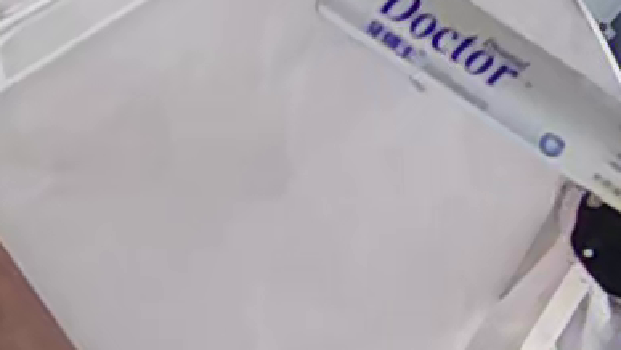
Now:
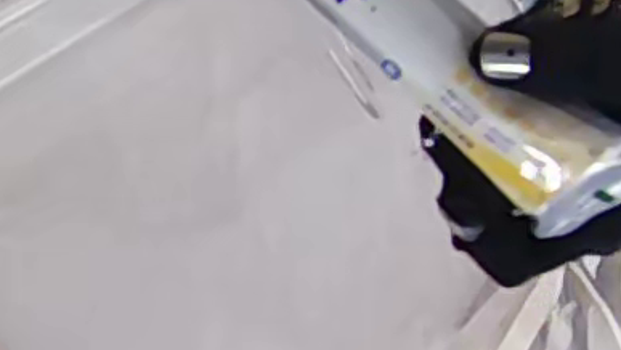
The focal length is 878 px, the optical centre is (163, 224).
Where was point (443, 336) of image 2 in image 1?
[483, 306]
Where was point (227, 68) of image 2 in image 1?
[274, 39]
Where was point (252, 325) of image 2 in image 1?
[296, 291]
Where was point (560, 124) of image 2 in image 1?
moved
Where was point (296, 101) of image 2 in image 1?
[342, 73]
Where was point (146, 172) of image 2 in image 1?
[195, 141]
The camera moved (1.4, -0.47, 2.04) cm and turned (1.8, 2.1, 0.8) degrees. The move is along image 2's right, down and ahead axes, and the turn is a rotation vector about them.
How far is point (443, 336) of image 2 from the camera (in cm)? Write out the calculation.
Same point in image 1: (483, 306)
Lens distortion: small
With the camera's turn undone = (483, 306) rotated by (-1.8, -2.1, -0.8) degrees = (449, 328)
Shift in y = 328 - 336 = -8 px, too small to triangulate
Depth by eye ≈ 95.2 cm
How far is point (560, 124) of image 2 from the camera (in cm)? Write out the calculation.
Same point in image 1: it moved, so can't triangulate
Depth by eye ≈ 27.8 cm
